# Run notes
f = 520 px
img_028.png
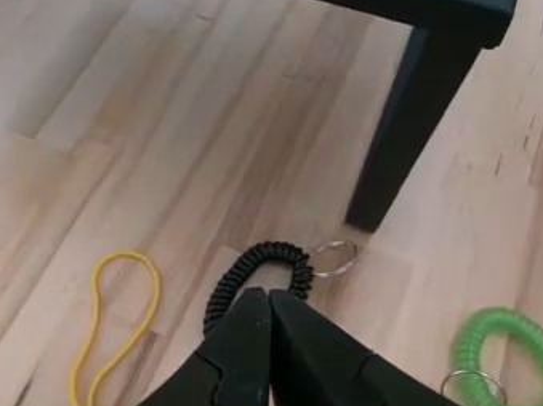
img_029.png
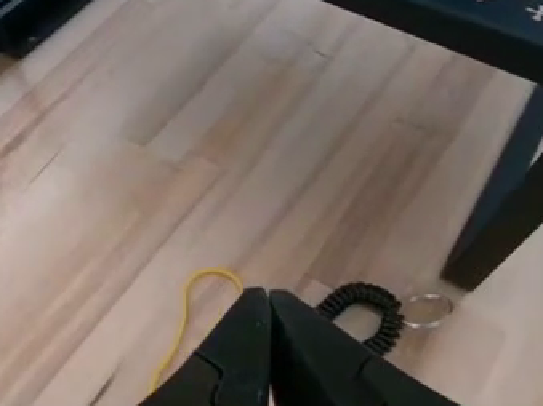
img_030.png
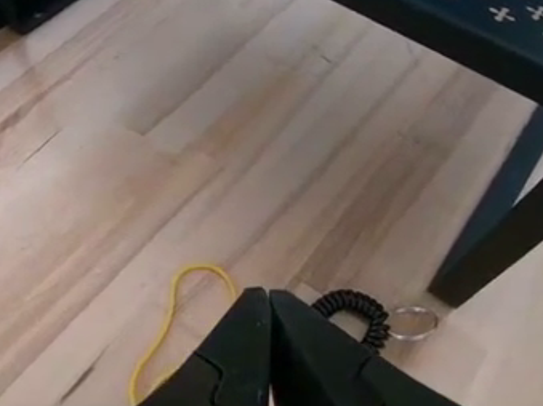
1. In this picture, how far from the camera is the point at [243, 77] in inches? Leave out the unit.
12.7
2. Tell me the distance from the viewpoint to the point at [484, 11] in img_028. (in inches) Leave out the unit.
5.4
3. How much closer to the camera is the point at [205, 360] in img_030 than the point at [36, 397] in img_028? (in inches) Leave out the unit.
5.4
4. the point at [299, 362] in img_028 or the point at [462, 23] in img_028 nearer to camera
point at [299, 362] in img_028
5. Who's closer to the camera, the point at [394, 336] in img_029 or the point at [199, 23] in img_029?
point at [394, 336] in img_029
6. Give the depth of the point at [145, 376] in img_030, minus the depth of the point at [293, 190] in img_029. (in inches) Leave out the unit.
-2.4
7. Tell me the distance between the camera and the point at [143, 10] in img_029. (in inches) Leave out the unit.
14.1
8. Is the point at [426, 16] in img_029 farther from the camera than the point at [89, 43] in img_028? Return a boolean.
False
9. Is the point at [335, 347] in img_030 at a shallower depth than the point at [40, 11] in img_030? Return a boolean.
True
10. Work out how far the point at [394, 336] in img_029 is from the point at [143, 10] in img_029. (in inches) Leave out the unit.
10.7
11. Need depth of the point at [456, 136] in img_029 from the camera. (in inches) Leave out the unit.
12.0
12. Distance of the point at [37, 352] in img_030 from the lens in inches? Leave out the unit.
8.6
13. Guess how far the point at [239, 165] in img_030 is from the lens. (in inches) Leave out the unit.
11.3
